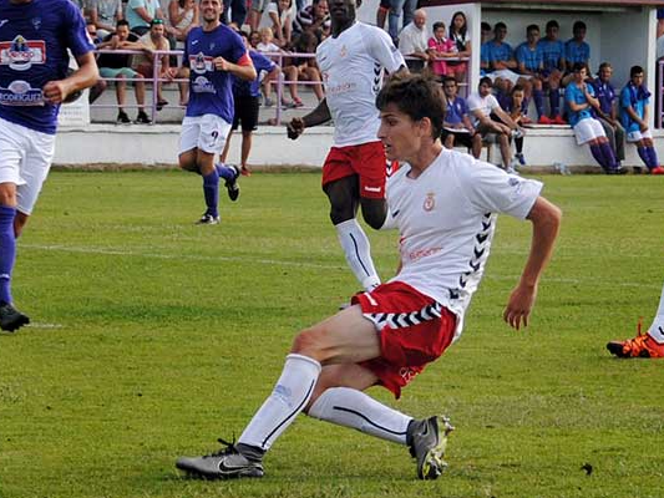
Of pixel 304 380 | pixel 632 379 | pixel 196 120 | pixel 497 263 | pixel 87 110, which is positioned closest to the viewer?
pixel 304 380

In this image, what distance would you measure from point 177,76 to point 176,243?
50.0 feet

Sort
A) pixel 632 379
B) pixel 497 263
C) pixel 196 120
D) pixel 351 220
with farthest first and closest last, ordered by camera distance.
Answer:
1. pixel 196 120
2. pixel 497 263
3. pixel 351 220
4. pixel 632 379

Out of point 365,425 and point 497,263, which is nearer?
point 365,425

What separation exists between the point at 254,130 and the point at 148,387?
926 inches

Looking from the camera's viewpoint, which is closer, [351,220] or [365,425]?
[365,425]

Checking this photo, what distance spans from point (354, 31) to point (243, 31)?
776 inches

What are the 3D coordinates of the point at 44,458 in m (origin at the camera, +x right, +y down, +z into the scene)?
(-1.16, 0.85, 8.49)

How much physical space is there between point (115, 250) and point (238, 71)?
330 cm

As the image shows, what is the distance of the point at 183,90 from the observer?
114ft

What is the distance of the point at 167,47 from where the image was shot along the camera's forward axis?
112ft

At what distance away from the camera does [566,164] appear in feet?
120

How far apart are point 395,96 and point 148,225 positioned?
529 inches

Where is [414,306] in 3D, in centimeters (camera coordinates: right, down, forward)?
(31, 22, 812)

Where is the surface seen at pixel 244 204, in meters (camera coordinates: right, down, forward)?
(-1.03, -0.52, 25.07)

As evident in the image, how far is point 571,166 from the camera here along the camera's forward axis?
36763mm

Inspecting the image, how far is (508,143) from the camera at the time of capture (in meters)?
34.0

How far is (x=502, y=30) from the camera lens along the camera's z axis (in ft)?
120

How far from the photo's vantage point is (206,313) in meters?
13.8

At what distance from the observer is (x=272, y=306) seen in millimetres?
14261

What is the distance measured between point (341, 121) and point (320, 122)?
4.96 feet

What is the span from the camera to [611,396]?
34.6 ft
